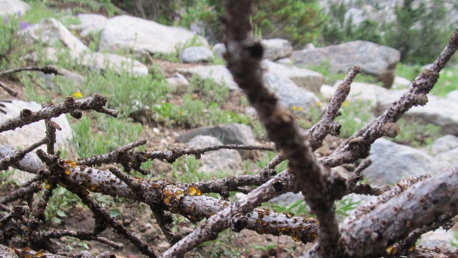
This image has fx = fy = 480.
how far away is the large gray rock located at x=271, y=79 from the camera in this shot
4254 millimetres or so.
